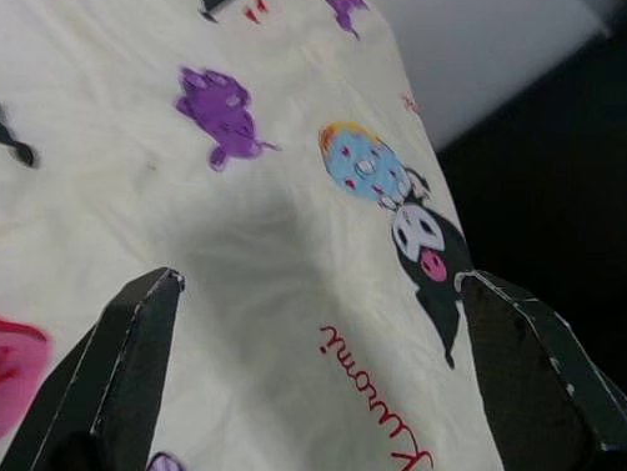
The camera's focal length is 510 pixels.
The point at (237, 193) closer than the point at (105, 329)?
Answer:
Nope.
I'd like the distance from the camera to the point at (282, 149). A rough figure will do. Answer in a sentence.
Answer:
From the lens, the point at (282, 149) is about 0.49 m away.
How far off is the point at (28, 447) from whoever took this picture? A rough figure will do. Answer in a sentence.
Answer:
Looking through the camera, the point at (28, 447) is about 0.06 m away.
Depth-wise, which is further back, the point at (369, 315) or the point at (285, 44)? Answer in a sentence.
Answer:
Of the point at (369, 315) and the point at (285, 44), the camera is farther from the point at (285, 44).
